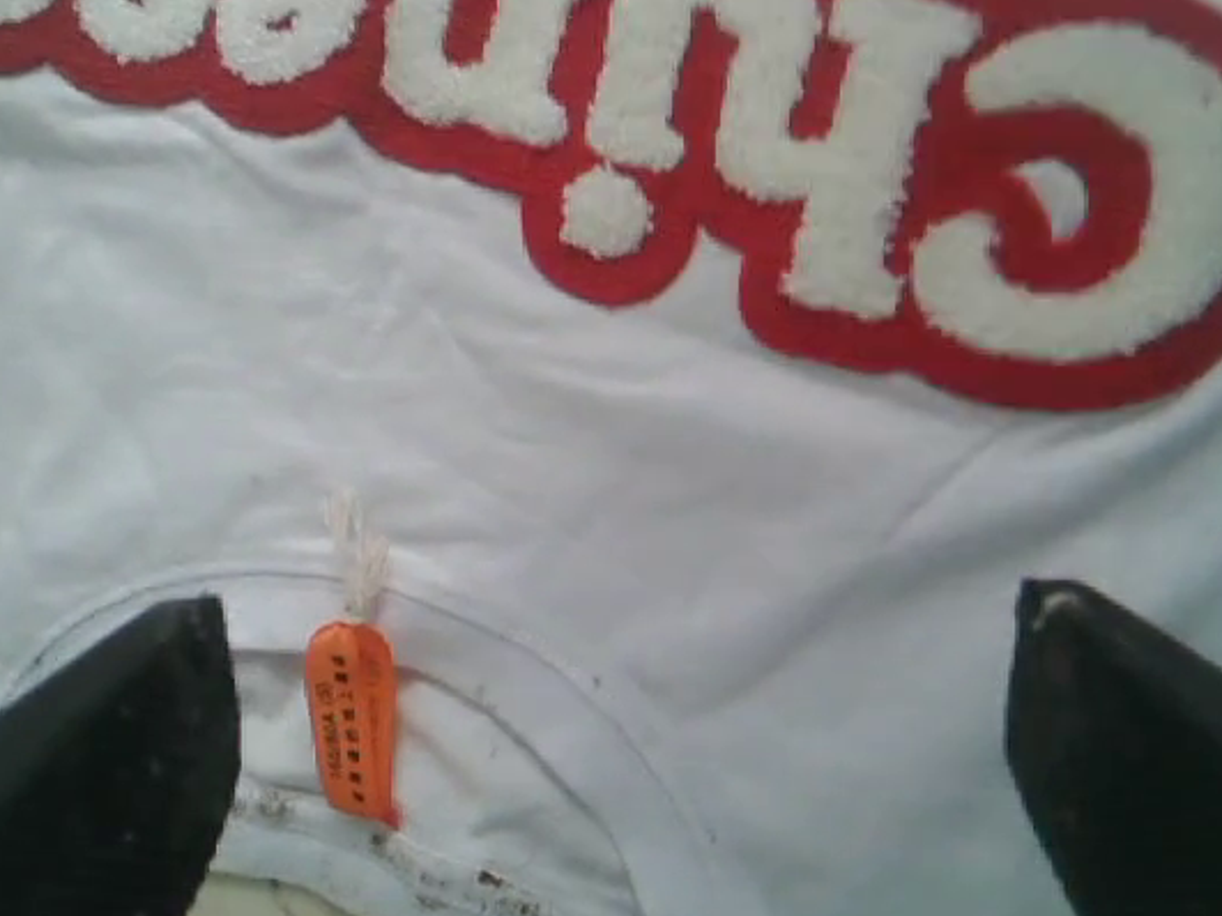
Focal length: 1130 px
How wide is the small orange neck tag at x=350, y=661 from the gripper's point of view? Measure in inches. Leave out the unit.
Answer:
0.7
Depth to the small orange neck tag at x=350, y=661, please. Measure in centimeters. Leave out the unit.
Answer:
24.9
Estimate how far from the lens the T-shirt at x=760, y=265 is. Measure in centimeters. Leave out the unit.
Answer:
24.0
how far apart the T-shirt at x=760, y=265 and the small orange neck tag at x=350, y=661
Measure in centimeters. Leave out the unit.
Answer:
12.4
